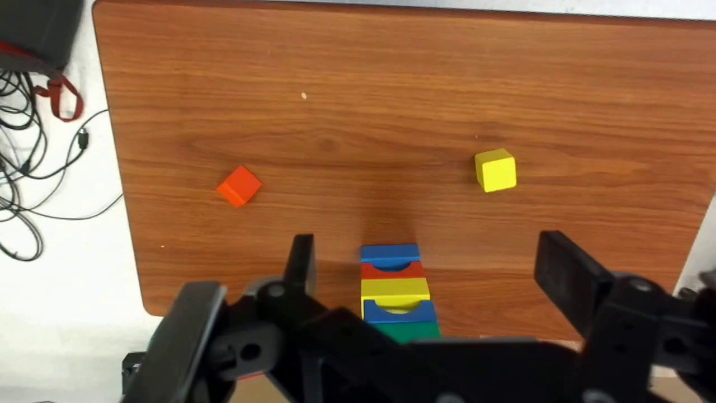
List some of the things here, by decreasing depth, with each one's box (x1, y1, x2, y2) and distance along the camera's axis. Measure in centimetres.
1. red strap: [0, 42, 84, 122], 115.5 cm
2. black bag: [0, 0, 84, 76], 102.5 cm
3. blue arch block: [360, 244, 420, 269], 42.1 cm
4. red arch block: [361, 261, 425, 279], 39.8 cm
5. yellow cube: [475, 148, 516, 193], 37.5 cm
6. yellow arch block: [361, 278, 430, 317], 36.4 cm
7. blue arch block: [364, 300, 437, 324], 34.3 cm

